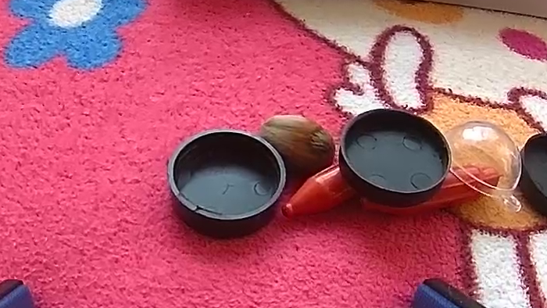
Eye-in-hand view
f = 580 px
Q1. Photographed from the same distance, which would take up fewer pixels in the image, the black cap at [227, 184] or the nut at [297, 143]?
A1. the nut

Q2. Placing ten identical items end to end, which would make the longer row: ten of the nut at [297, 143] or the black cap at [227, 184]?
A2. the black cap

